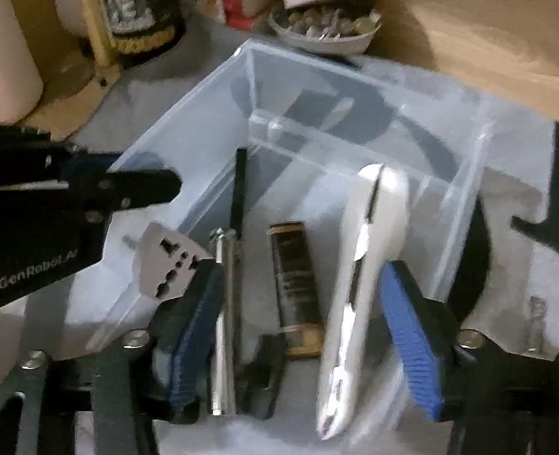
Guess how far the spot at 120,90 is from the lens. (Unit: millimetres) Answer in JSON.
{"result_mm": 292}
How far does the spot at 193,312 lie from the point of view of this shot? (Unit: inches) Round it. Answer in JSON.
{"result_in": 4}
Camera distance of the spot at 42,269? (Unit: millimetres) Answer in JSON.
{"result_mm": 98}
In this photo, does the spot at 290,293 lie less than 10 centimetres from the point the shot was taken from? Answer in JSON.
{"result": false}
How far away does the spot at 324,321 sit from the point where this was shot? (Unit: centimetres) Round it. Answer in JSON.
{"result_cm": 19}
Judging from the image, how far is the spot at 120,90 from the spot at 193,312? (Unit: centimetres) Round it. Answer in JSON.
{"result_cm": 28}
